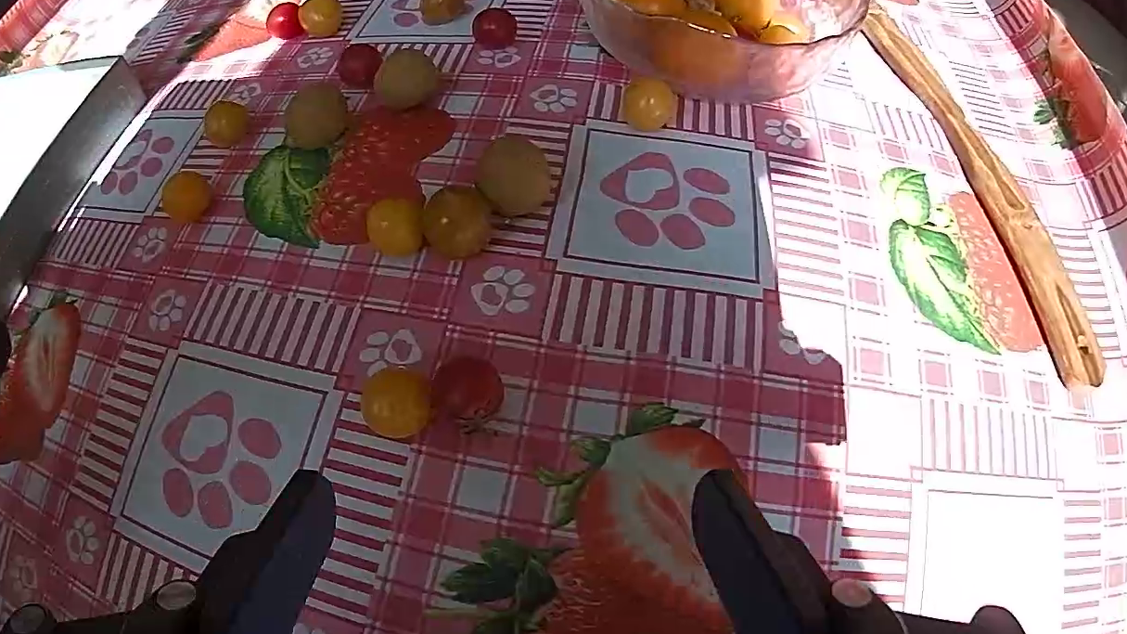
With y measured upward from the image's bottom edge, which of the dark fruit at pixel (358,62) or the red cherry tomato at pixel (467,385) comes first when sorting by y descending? The dark fruit.
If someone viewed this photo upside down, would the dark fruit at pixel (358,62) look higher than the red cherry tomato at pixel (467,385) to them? No.
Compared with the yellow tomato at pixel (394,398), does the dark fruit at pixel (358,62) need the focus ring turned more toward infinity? Yes.
